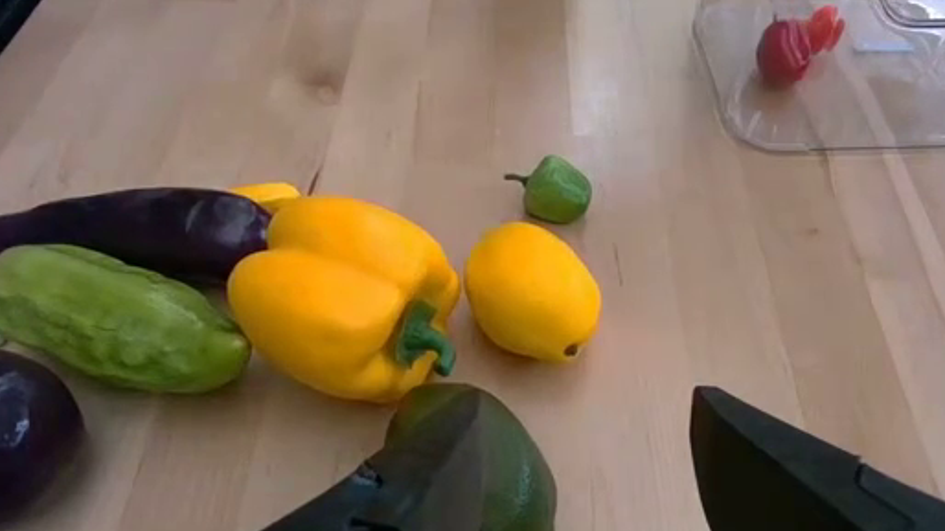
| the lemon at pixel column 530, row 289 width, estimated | 6.4 cm |
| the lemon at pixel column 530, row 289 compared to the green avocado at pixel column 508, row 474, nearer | The green avocado |
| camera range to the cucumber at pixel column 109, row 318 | 23.0 cm |
